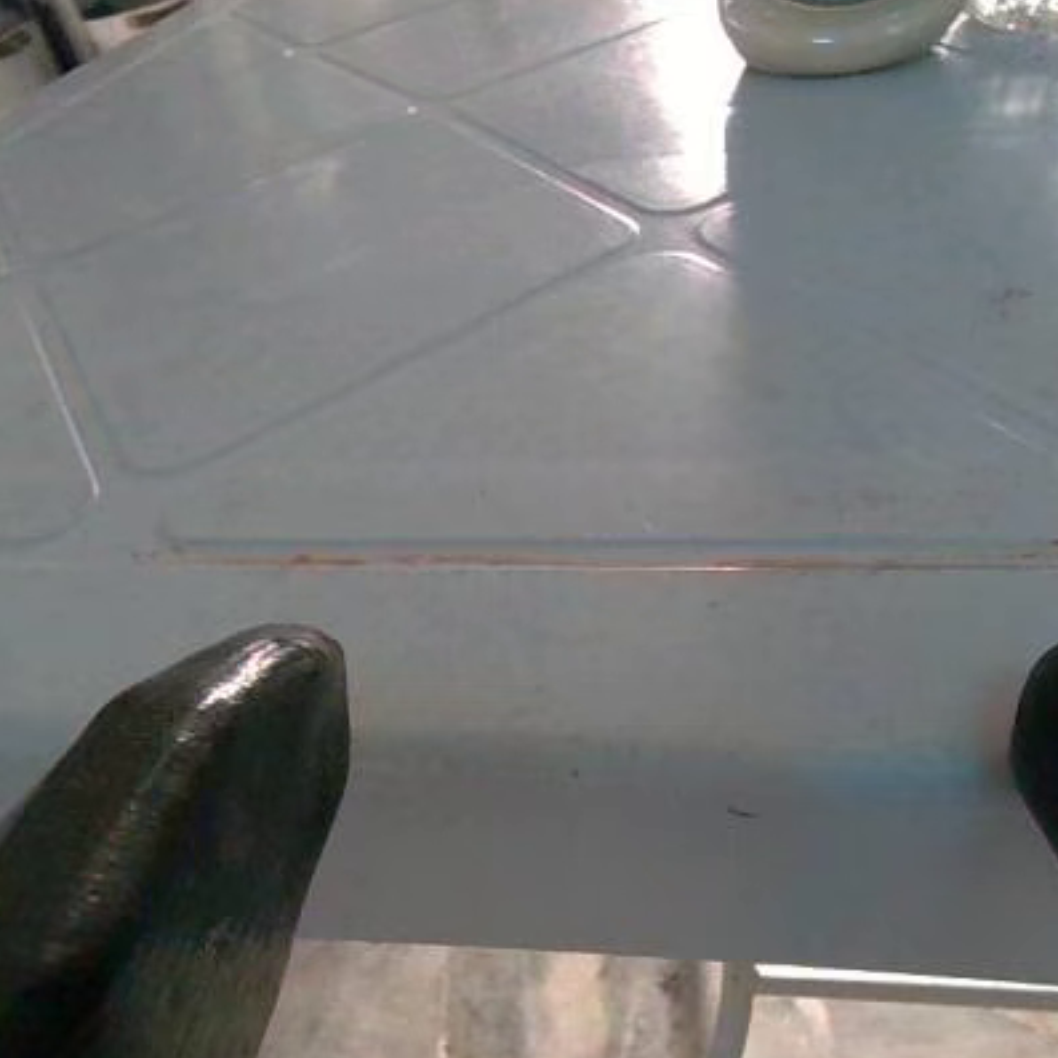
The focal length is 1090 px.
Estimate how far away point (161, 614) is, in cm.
13.6
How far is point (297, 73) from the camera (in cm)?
34.9
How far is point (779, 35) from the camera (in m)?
0.259
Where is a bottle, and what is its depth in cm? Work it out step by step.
Location: (790, 25)
Edge pixels: (726, 26), (947, 26)
Apparent size = 947 − 726 = 221 px
Real size ≈ 5.2 cm
Depth = focal length × real size / apparent size = 1090 × 5.2 / 221 = 25.6 cm
